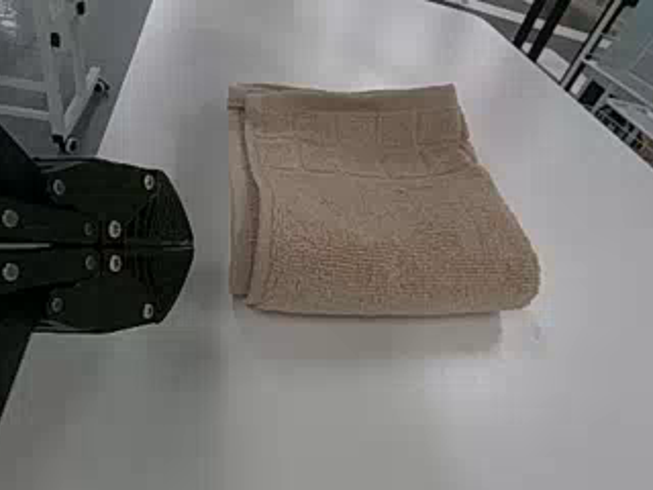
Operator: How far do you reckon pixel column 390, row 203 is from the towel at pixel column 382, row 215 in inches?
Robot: Just about 0.7 inches.
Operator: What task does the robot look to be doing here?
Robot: It looks like a cloth folding or handling task, with the gripper next to a folded towel.
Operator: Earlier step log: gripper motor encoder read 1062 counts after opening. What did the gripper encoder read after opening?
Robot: 1062 counts
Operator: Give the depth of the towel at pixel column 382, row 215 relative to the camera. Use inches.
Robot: Close to 10.4 inches.
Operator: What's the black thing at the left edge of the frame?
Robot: It's the robot's gripper, black with visible screws.
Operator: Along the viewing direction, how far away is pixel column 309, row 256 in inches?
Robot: That's 8.8 inches.
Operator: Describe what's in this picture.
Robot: A folded tan towel lies on a white tabletop with a black gripper at the left, and wheeled frames and other equipment are partly visible in the background.
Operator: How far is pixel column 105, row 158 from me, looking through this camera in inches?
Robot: I'd estimate 11.1 inches.
